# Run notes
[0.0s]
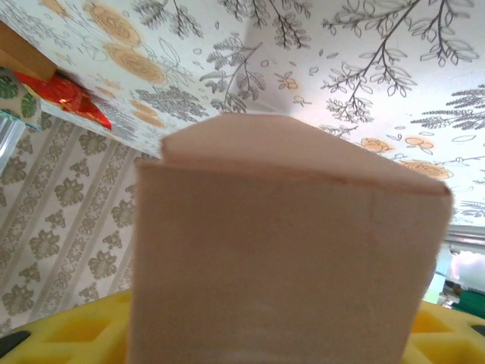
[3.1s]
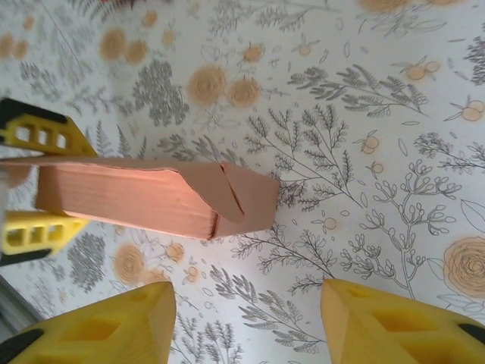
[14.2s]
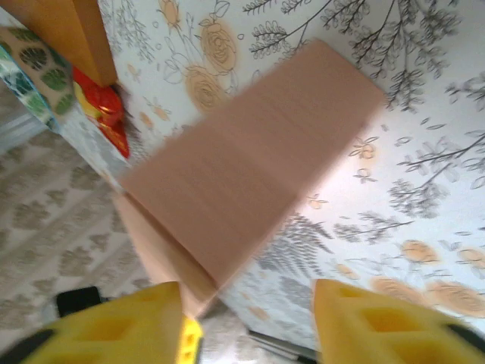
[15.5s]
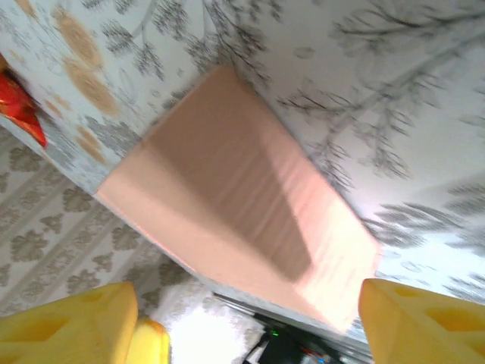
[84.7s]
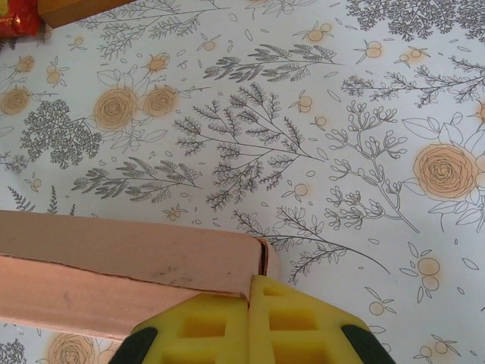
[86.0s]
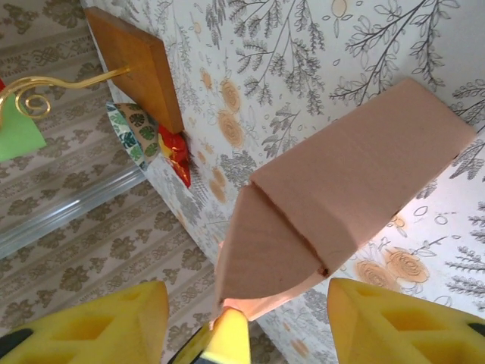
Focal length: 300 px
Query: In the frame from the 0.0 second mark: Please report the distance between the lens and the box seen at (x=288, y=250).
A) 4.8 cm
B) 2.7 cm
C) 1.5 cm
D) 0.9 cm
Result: A
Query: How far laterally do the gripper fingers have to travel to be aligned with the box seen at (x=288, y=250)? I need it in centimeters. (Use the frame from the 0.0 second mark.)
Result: Right: 0.6 cm
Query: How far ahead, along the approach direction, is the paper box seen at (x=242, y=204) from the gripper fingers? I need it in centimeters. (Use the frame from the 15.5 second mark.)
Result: 1.4 cm
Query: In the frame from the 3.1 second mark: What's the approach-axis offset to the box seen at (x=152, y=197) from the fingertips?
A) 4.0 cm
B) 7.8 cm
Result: B
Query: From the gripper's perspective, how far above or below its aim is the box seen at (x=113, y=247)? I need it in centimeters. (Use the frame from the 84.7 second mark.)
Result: Up: 1.0 cm
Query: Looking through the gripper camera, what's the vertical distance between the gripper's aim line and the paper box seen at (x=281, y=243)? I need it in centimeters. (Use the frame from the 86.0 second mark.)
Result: Up: 1.1 cm
